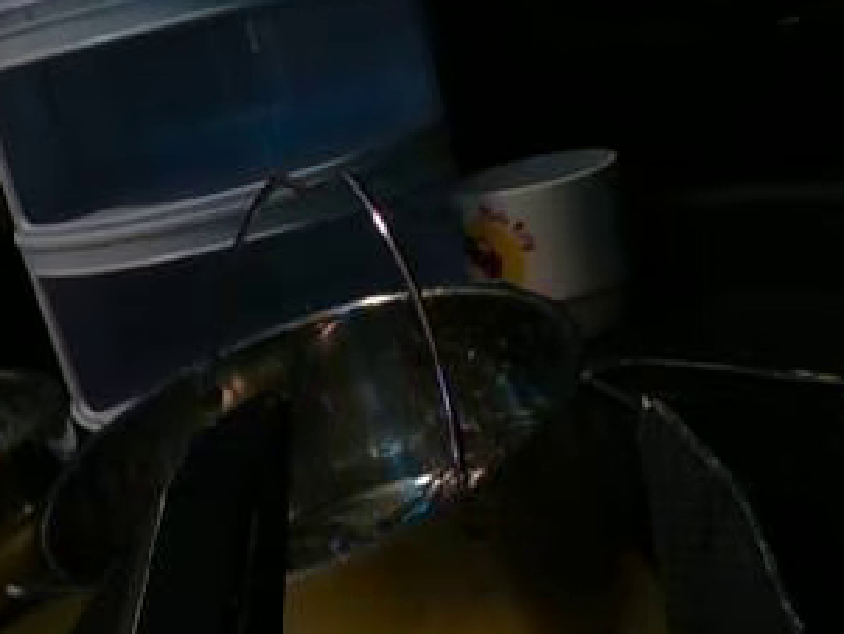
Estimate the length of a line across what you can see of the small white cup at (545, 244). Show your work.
Actual size ≈ 7.2 cm
Edges: (469, 253), (620, 236)
Apparent size = √((620 − 469)² + (253 − 236)²) = 152 px
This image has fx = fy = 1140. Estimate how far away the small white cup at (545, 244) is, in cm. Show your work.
Distance from the camera = focal length × actual size / apparent size = 1140 × 7.2 / 152 = 54.0 cm
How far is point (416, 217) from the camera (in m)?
0.552
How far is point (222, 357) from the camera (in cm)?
37.5
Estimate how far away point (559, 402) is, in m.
0.265
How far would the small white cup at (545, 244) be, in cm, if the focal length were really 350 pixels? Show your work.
Distance from the camera = focal length × actual size / apparent size = 350 × 7.2 / 152 = 16.6 cm
